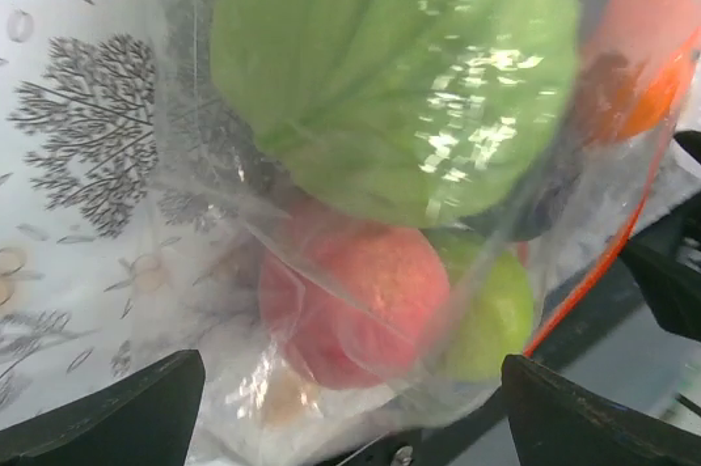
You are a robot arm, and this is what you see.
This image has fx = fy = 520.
How far does the TCP still need to travel forward to reach the level of the green apple at pixel x=494, y=330? A rough figure will do. Write numbers in words.
five centimetres
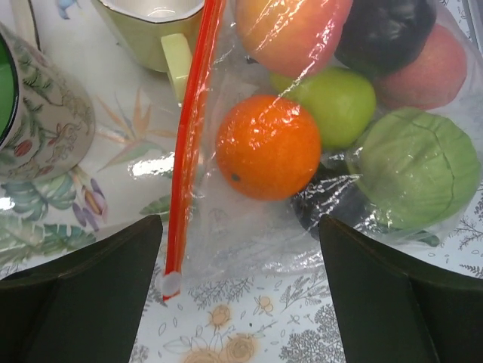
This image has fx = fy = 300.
How far does the TCP still need to travel forward to reach the level of the orange? A rough figure will do. Write numbers in words.
five centimetres
